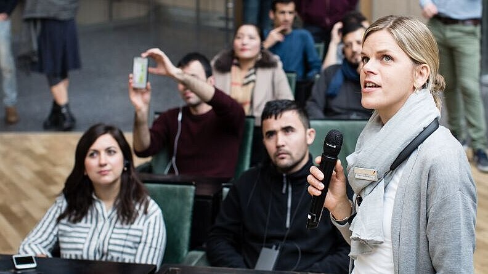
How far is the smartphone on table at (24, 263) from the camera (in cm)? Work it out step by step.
Opposite edges: (13, 262), (36, 262)
Actual size ≈ 8.1 cm
Size in pixels = 36 - 13 = 23 px
Focal length ≈ 810 px
Distance = focal length * actual size / size in pixels = 810 * 8.1 / 23 = 285.3 cm
